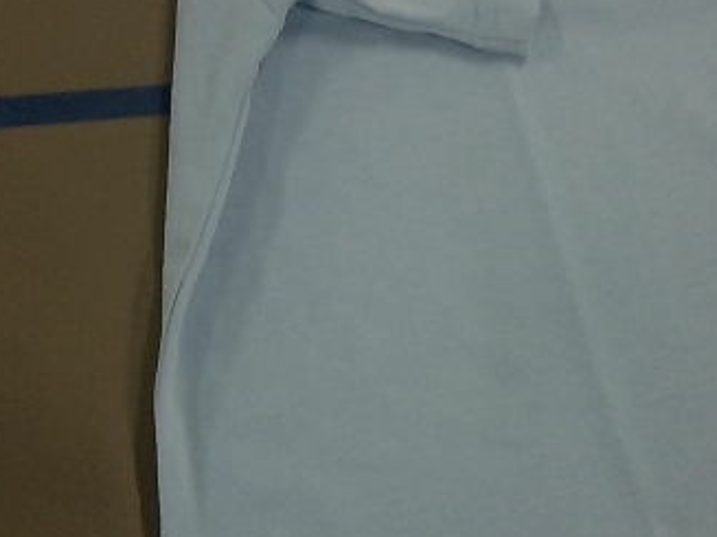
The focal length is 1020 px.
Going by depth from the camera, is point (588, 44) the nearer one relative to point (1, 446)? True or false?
false
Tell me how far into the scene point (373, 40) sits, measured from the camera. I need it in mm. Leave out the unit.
323
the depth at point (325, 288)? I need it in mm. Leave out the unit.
300
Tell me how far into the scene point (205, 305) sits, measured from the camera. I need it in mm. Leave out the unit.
291
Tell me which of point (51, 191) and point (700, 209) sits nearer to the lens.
point (51, 191)
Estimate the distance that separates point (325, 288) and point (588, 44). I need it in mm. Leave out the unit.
124
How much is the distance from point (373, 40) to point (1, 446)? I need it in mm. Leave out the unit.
165
